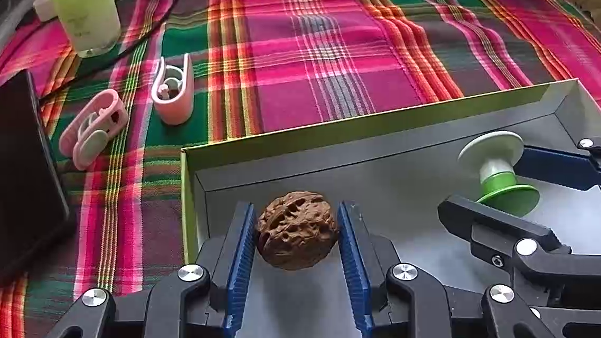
Quick check: is the walnut narrow enough for fingers that open to 1 centimeter?
No
In image coordinates, is the walnut located right or left of the phone?
Right
Is the pink clip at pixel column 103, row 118 closer to the camera than the walnut? Answer closer if so, farther if not.
Farther
